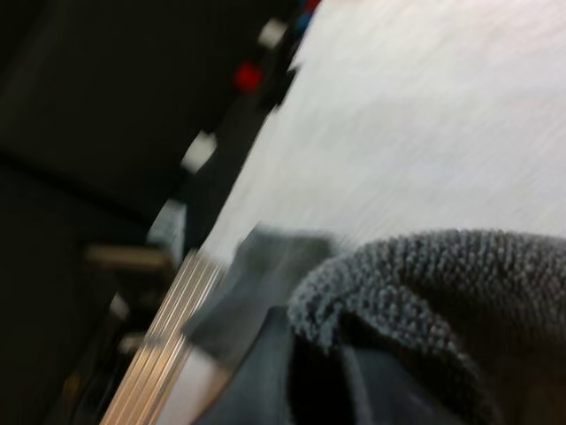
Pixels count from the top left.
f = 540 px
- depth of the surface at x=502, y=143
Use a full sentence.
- The distance from the camera to the surface at x=502, y=143 is 47.3 cm.
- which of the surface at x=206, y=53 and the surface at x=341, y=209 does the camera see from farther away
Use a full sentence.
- Seen from the camera, of the surface at x=206, y=53 and the surface at x=341, y=209 the further one is the surface at x=206, y=53.
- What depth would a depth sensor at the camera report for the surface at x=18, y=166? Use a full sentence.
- The surface at x=18, y=166 lies at roughly 92.2 cm from the camera.
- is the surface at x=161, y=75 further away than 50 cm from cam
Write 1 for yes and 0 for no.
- 1
